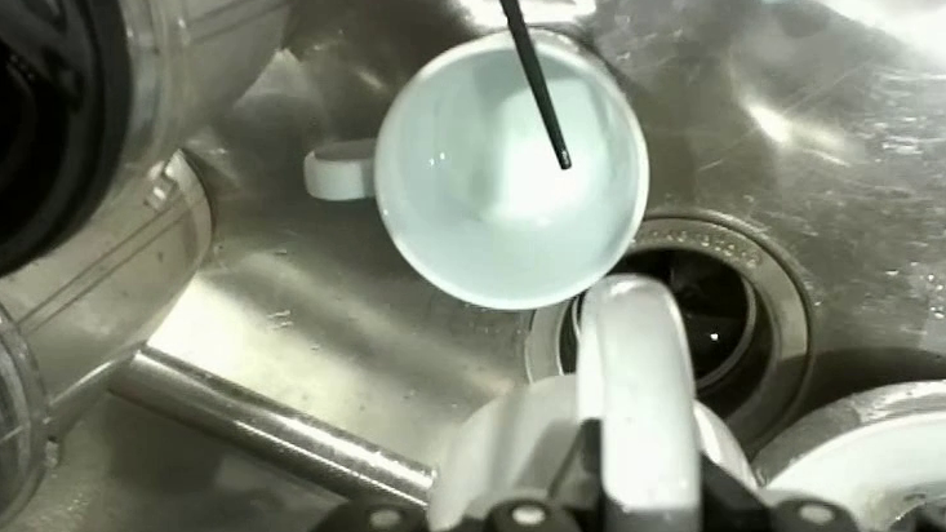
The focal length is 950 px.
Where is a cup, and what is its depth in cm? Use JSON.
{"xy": [511, 229], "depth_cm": 35.6}
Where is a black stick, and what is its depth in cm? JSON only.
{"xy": [540, 93], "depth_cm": 28.3}
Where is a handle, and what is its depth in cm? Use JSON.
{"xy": [340, 177], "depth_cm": 31.8}
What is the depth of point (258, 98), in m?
0.375
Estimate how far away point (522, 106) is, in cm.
34.4
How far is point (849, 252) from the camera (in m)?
0.364
